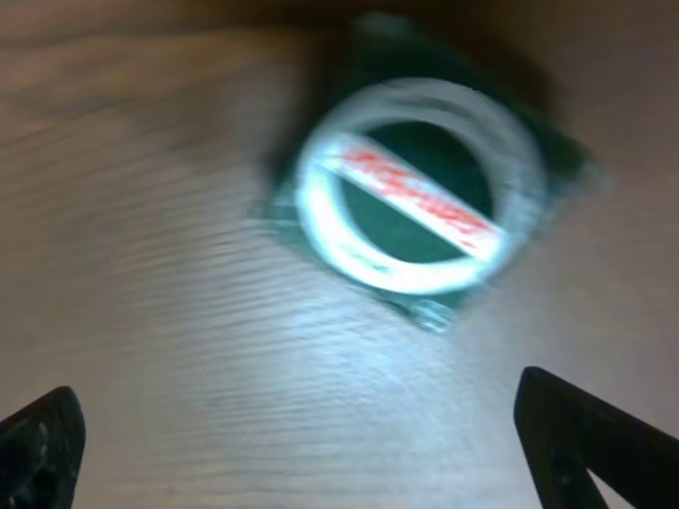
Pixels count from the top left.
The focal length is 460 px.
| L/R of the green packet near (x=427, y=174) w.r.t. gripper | right |
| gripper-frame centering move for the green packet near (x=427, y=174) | right by 0.03 metres and up by 0.04 metres |
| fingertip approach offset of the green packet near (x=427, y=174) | 0.04 metres |
